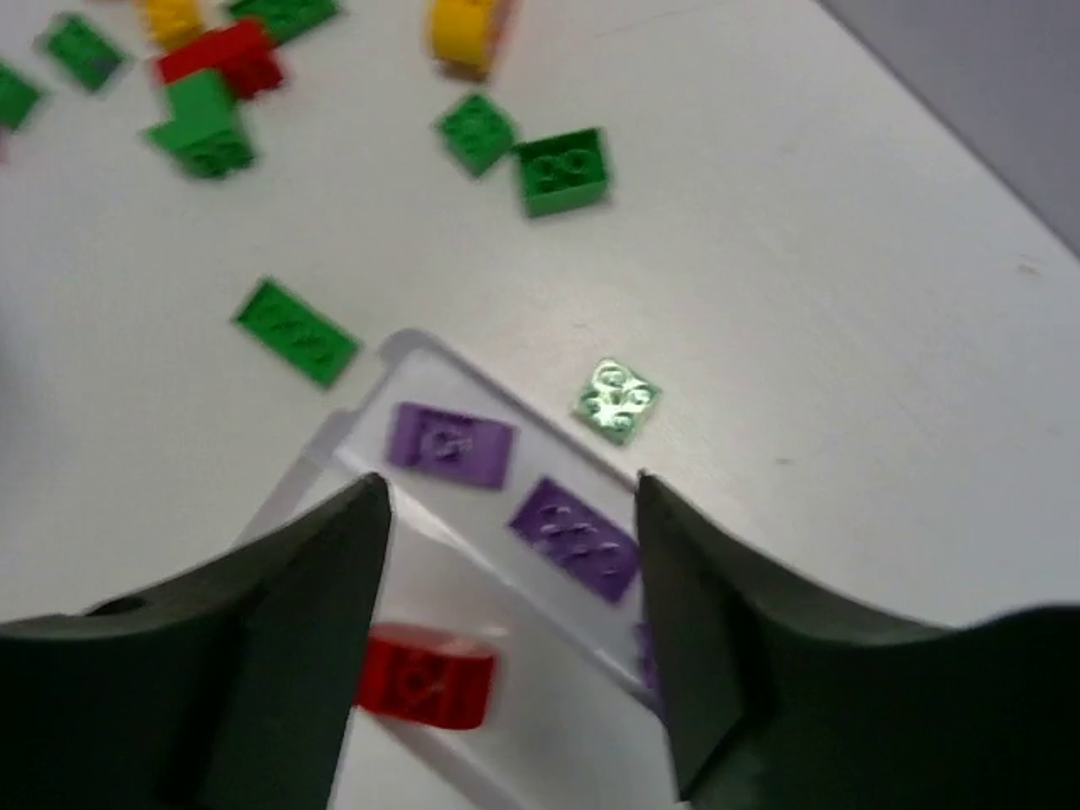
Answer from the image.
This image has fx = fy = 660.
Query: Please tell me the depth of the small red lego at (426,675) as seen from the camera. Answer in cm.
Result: 29.0 centimetres
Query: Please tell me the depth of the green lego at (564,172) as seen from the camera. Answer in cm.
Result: 34.1 centimetres
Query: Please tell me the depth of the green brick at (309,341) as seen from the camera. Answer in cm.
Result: 35.3 centimetres
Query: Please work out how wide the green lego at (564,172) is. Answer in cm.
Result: 4.5 centimetres
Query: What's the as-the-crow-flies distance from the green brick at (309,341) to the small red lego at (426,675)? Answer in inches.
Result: 7.1 inches
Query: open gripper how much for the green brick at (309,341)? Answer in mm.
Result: 29 millimetres
